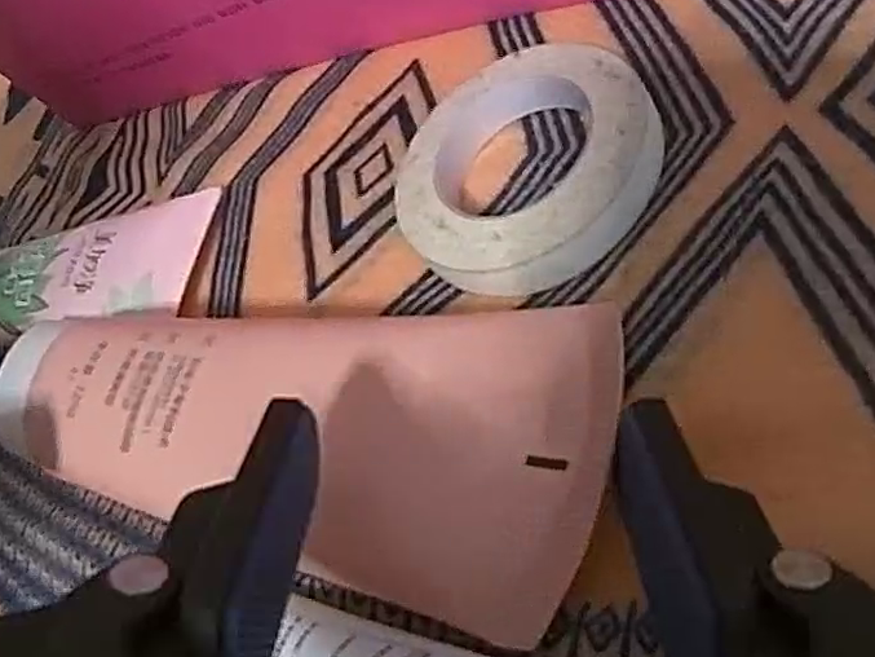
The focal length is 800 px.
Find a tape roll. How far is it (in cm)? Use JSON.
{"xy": [539, 246], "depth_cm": 14.6}
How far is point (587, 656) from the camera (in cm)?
10.6
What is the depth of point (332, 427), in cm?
13.5
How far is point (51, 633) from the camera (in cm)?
6.3
